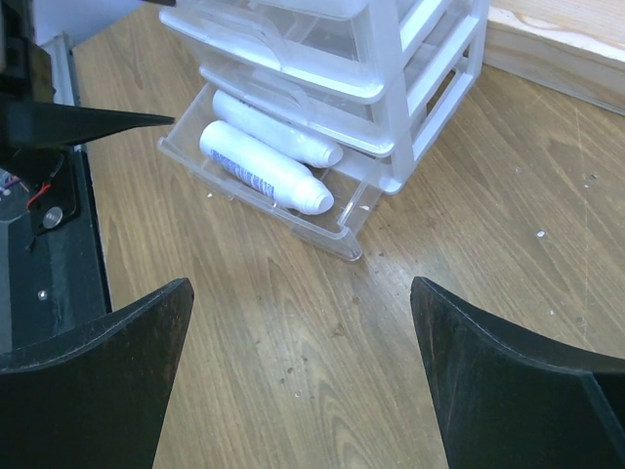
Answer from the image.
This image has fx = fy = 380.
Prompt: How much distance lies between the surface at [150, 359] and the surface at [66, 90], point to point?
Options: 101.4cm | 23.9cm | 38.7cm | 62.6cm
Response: 62.6cm

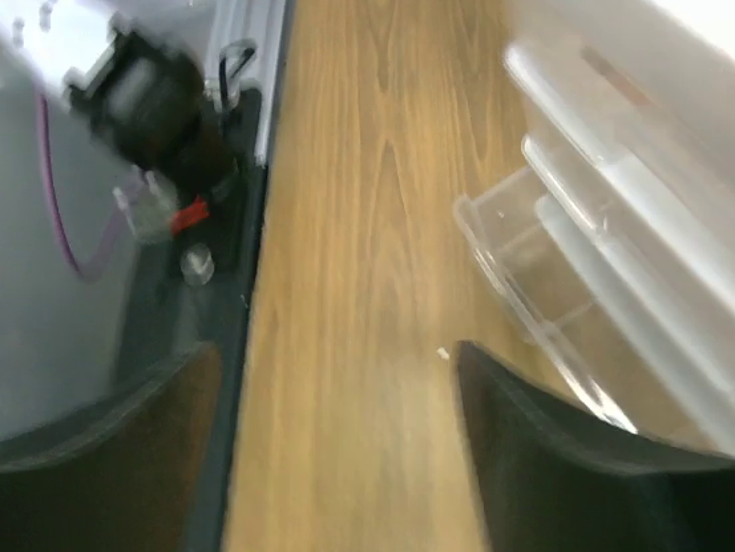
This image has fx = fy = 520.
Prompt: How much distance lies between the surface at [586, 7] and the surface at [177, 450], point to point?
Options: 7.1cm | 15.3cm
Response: 15.3cm

